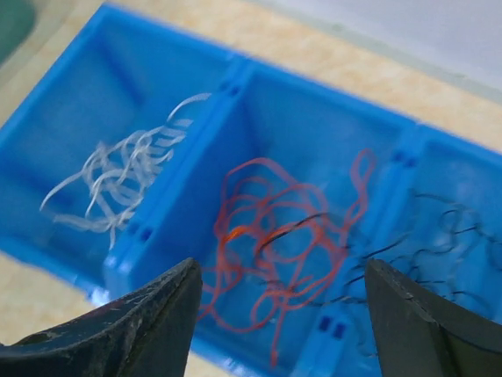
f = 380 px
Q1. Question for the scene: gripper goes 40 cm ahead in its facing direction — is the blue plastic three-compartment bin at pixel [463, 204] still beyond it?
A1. No.

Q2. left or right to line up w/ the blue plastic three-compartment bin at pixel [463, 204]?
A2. right

